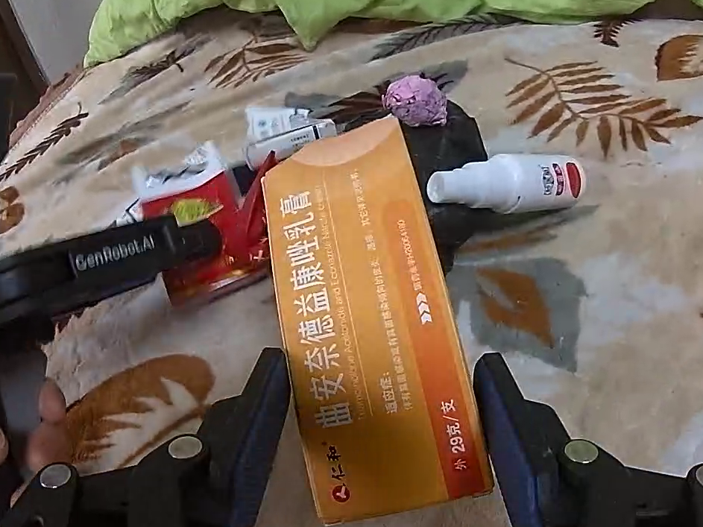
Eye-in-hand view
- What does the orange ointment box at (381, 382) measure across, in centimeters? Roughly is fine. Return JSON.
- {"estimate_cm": 4}
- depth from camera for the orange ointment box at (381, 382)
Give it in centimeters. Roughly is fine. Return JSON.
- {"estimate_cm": 11}
